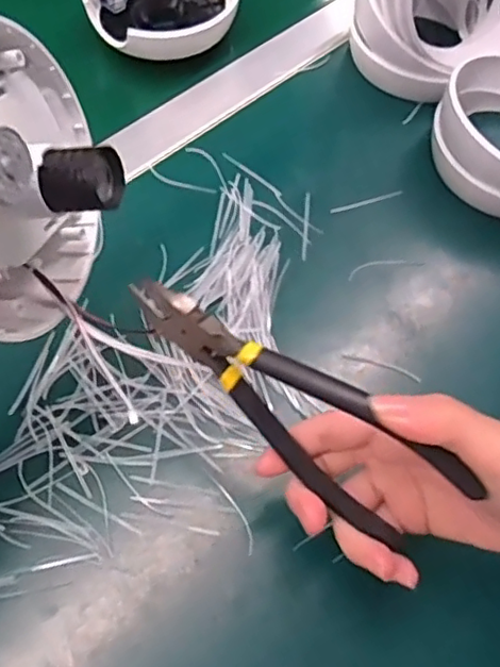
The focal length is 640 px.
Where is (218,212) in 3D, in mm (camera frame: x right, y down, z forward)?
(-21, -80, 415)

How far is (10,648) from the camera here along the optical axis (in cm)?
29.6

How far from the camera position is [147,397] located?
353mm

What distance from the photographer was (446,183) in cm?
43.9

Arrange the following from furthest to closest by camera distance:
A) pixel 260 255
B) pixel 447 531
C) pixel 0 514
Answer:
pixel 260 255 > pixel 0 514 > pixel 447 531

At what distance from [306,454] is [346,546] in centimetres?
4.1

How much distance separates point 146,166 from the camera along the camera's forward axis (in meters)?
0.430

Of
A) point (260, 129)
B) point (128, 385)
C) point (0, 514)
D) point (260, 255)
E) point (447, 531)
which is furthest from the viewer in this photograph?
point (260, 129)

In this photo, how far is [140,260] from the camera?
395mm

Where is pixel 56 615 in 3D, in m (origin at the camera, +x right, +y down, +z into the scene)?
(-0.089, 0.129, 0.304)

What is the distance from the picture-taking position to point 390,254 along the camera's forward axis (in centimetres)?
40.7

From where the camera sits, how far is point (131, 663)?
0.297 m

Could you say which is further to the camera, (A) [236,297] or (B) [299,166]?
(B) [299,166]

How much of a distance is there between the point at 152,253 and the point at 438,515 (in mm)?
223

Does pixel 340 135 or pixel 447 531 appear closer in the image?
pixel 447 531

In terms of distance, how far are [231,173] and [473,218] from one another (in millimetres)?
166

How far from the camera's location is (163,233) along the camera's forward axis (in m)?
0.406

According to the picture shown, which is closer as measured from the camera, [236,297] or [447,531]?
[447,531]

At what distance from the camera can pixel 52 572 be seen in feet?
1.020

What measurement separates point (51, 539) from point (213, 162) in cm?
25.8

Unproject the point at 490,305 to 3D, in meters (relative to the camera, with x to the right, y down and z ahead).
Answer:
(0.151, -0.018, 0.402)
